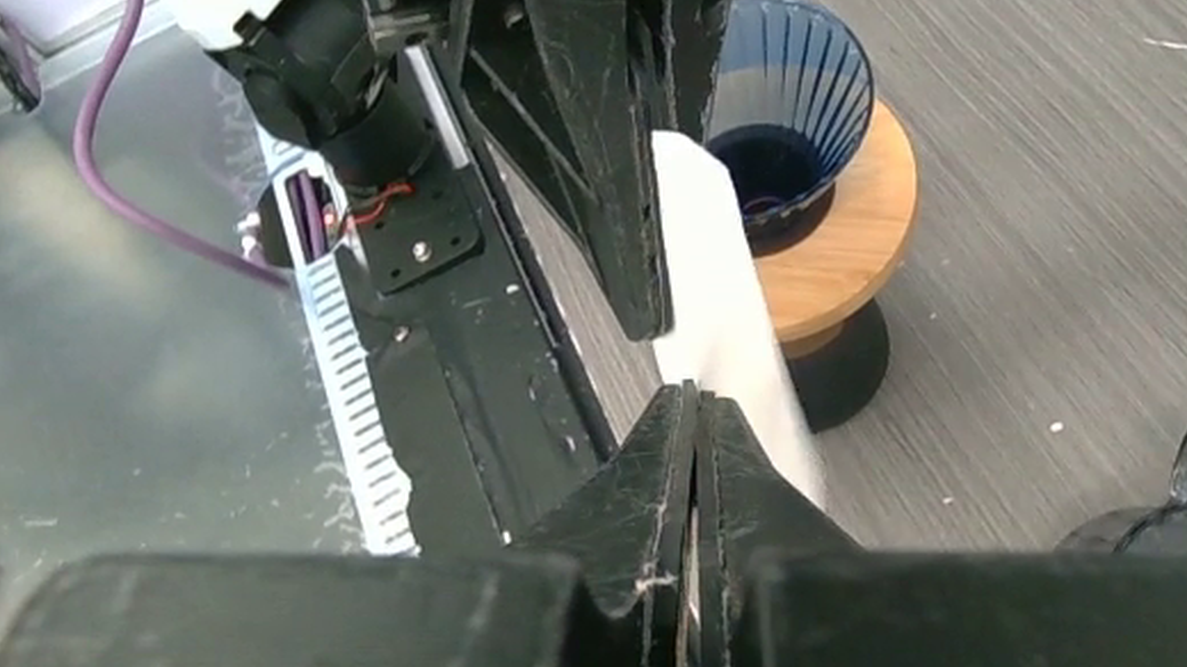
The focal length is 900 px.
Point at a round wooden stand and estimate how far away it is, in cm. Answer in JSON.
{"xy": [822, 282], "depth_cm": 31.2}
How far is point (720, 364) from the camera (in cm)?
19.0
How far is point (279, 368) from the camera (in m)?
0.523
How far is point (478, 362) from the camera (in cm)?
49.5
